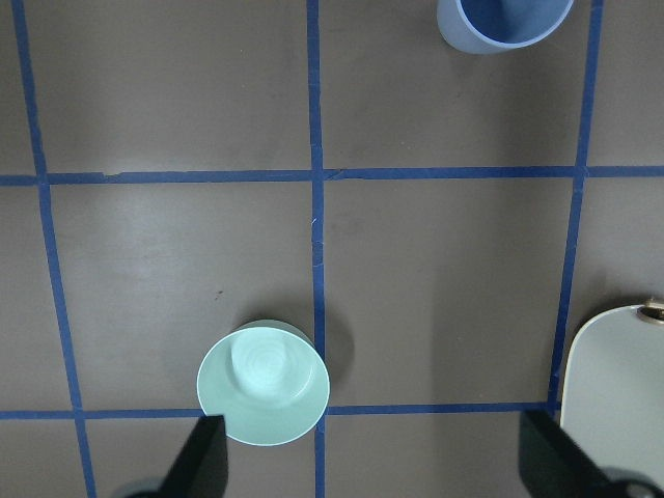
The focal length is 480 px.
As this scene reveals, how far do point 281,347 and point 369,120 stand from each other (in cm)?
22.8

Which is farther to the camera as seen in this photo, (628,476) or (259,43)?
(628,476)

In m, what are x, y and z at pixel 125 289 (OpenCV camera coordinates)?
(-0.201, 0.042, 0.452)

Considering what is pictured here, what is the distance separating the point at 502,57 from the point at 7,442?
609 mm

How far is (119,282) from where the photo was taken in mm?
450

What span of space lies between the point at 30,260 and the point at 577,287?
1.691 ft

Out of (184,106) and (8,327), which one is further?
(8,327)

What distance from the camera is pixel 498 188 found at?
1.424 feet

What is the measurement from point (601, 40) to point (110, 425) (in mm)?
585

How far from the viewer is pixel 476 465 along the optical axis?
507 millimetres

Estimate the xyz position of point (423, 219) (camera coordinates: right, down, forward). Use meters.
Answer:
(0.078, -0.024, 0.440)

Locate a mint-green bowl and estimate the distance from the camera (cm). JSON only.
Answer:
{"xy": [264, 385], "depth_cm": 47.8}

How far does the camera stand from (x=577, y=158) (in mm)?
429

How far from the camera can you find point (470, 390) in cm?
48.5

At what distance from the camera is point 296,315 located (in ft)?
1.51

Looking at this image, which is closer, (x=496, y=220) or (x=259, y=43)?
(x=259, y=43)

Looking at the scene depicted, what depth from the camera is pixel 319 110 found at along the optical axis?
0.41 metres

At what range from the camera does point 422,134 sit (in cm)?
42.1
